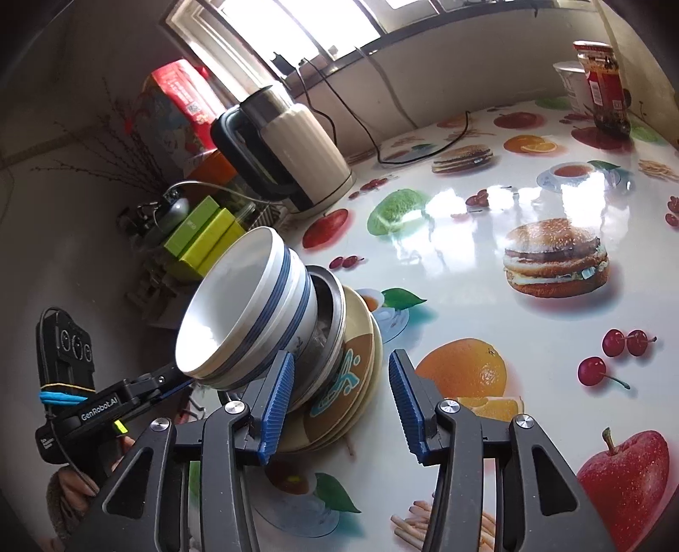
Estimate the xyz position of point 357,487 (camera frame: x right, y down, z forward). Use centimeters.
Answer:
(1.2, 13.0, 13.4)

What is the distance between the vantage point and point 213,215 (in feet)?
1.654

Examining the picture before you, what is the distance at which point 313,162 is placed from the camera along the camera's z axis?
387 millimetres

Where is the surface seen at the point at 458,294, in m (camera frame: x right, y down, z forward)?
(0.092, 0.004, 0.187)

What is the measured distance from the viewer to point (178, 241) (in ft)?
1.507

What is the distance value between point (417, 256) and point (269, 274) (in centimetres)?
15.8

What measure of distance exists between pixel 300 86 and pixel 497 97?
443mm

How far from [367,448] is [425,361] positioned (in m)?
0.072

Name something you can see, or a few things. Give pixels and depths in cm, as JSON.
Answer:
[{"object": "plates", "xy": [352, 382], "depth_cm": 15.5}]

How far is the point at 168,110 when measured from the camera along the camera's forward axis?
42.7 cm

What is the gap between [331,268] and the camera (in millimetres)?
305

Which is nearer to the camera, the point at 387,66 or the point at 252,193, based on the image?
the point at 387,66

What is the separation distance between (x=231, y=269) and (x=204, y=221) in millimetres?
382

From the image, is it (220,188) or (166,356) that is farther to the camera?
(166,356)

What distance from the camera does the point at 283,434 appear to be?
16.0cm

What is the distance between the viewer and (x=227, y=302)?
182mm

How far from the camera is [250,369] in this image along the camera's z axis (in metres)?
0.126

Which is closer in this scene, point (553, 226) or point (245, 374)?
point (245, 374)
